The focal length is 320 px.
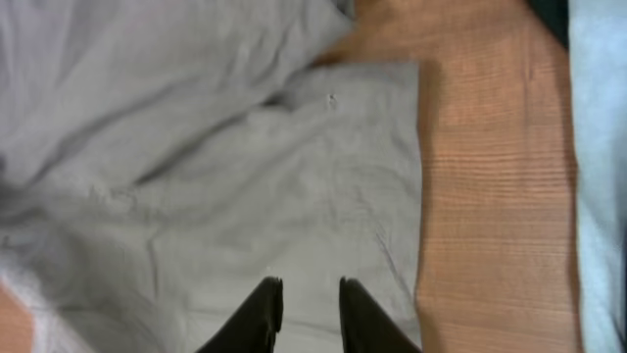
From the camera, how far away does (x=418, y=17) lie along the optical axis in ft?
0.64

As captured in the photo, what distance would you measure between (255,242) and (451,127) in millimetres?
178

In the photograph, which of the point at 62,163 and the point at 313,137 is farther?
the point at 62,163

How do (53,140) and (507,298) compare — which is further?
(53,140)

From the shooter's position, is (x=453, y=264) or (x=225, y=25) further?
(x=225, y=25)

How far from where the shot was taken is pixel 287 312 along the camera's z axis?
0.28 metres

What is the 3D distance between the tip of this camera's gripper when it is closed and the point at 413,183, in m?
0.14

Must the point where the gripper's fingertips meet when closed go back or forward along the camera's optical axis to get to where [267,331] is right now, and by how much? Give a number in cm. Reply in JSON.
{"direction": "back", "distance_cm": 1.9}

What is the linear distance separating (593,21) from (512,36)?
3.5 centimetres

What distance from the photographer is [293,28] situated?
0.737 feet

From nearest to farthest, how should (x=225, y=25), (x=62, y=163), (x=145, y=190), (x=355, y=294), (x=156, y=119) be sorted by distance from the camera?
(x=355, y=294) < (x=225, y=25) < (x=156, y=119) < (x=145, y=190) < (x=62, y=163)

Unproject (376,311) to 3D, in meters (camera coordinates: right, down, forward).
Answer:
(0.015, 0.030, 0.070)

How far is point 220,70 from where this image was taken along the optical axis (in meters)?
0.25

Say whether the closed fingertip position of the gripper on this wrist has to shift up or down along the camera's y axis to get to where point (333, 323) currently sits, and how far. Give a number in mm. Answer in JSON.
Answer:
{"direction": "down", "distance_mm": 88}

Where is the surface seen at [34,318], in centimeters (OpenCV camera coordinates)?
(-35.8, 18.5, 41.0)

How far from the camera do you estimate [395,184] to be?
22.3 centimetres

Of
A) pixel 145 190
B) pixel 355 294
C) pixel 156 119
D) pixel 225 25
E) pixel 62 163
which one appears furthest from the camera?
pixel 62 163

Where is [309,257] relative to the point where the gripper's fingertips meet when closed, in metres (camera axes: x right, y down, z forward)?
(-0.001, 0.031, 0.164)

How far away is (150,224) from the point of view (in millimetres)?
314

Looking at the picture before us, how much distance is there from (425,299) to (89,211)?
13.51 inches

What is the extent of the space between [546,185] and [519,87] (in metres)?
0.06

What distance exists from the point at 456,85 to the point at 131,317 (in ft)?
1.28

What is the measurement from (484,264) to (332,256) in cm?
10.7

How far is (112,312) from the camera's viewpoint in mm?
360

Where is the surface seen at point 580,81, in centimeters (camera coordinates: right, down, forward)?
(14.4, -5.0, 16.8)

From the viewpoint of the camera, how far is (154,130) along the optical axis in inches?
11.27

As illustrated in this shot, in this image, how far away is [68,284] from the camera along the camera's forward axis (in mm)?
373
